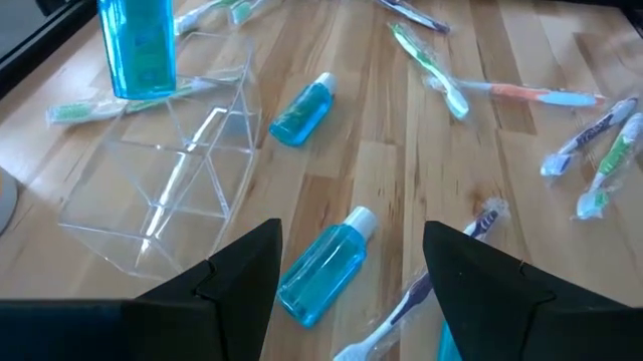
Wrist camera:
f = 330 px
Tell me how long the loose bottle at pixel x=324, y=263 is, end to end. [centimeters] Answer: 9.6
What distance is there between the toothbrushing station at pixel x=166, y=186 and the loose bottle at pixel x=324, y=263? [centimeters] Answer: 15.6
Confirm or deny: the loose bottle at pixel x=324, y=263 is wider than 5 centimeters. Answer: Nope.
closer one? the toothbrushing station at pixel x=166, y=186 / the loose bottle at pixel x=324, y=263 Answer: loose bottle
